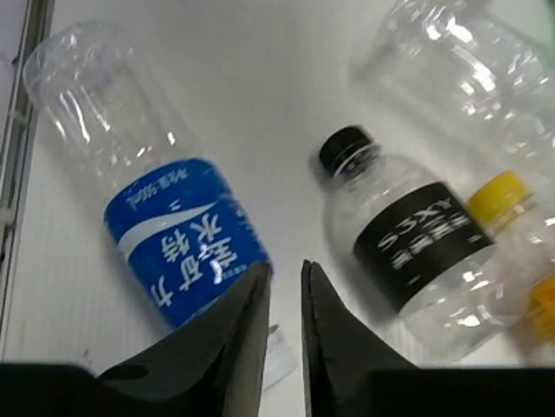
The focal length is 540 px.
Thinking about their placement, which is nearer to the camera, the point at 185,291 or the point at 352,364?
the point at 352,364

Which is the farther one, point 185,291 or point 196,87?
point 196,87

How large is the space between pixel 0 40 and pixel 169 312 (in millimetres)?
218

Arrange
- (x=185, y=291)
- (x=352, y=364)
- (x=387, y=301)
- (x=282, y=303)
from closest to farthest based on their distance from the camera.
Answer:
(x=352, y=364) → (x=185, y=291) → (x=387, y=301) → (x=282, y=303)

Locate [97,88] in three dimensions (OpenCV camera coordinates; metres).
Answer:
(-0.111, -0.075, 0.341)

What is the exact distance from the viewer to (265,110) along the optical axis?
33.6cm

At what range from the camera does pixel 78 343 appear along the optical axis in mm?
291

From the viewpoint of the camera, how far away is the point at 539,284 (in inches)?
10.46

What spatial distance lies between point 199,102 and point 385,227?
0.482 ft

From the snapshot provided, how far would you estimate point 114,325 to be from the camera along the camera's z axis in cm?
29.4

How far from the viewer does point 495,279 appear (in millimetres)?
247

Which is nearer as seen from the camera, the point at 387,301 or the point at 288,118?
the point at 387,301

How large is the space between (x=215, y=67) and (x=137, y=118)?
0.059 meters

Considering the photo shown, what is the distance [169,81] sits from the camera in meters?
0.342

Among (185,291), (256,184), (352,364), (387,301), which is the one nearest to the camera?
(352,364)

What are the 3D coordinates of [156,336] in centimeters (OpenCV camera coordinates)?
(-6.5, 6.9, 29.3)

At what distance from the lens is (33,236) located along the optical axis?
309 mm

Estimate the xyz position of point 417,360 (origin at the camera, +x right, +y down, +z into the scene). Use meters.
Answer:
(0.077, 0.084, 0.291)

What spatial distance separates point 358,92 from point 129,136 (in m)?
0.145

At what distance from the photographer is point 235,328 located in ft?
0.324

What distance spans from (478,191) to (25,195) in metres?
0.259

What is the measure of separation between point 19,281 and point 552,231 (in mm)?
293

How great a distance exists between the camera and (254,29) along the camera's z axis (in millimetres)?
355
